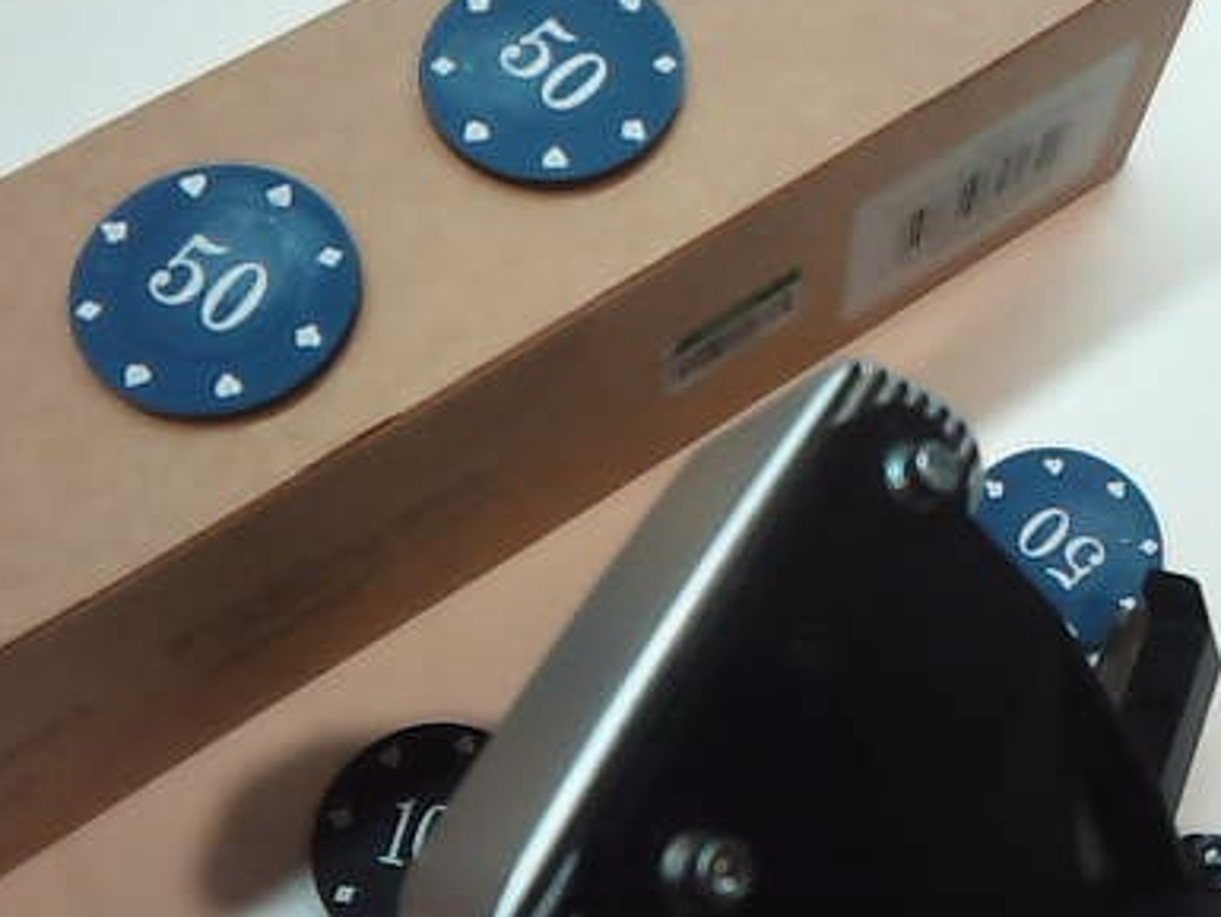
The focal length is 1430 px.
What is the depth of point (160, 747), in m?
0.234
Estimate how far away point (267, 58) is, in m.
0.216
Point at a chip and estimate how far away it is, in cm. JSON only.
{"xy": [556, 61], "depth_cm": 21.4}
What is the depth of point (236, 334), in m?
0.197
